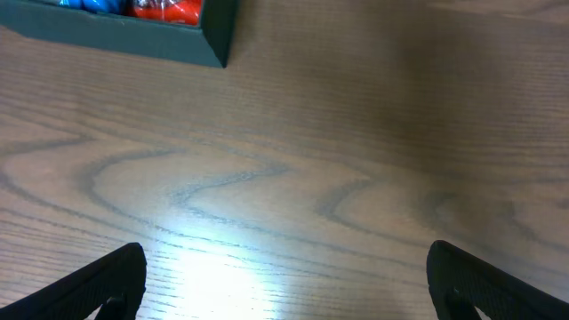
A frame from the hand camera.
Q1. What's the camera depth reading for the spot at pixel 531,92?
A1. roughly 27.6 centimeters

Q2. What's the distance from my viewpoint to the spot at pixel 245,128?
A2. roughly 27.9 centimeters

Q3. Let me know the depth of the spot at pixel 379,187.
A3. roughly 27.4 centimeters

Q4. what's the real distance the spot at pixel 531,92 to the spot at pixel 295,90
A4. roughly 22.8 centimeters

